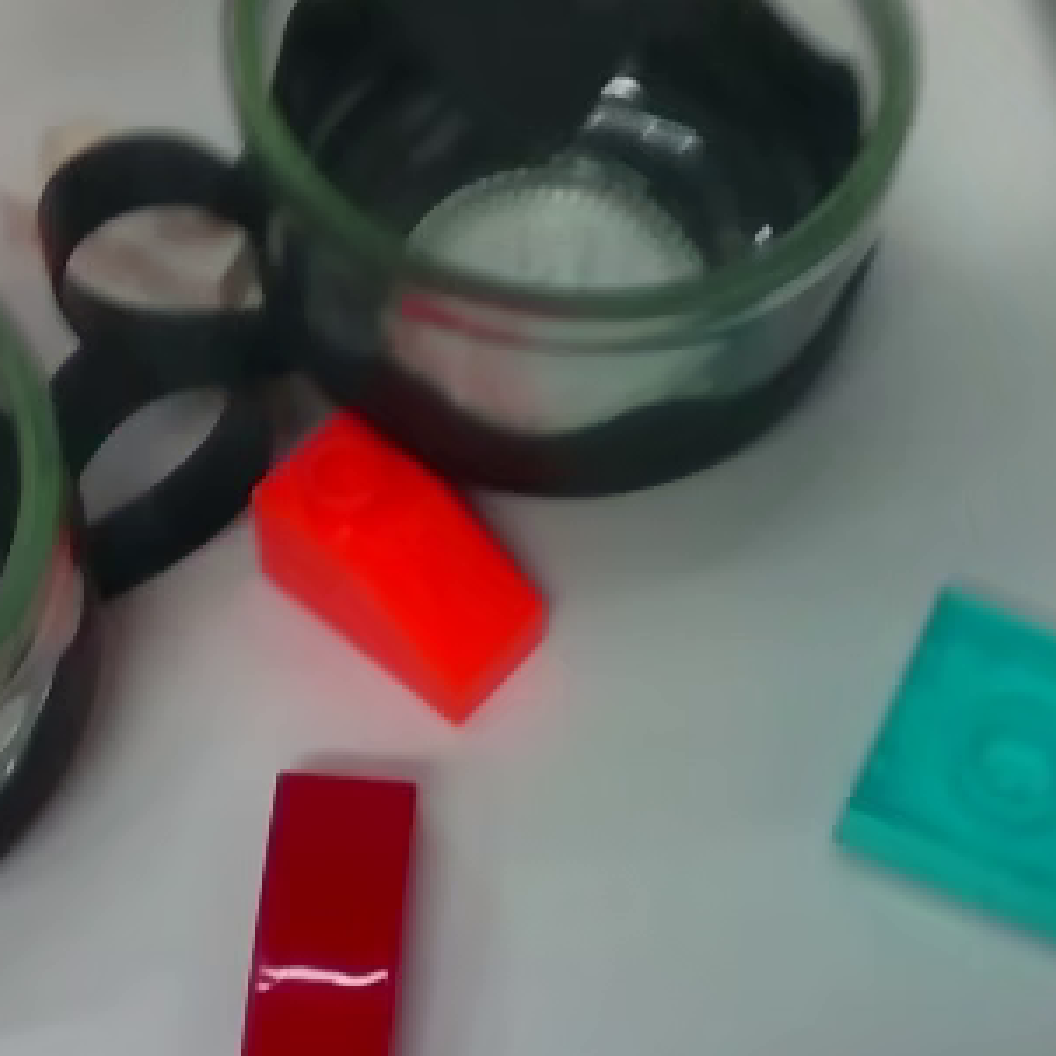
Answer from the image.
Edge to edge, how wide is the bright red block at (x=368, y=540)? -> 0.8 inches
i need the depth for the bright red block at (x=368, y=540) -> 9.3 inches
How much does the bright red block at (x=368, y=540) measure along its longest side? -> 1.4 inches
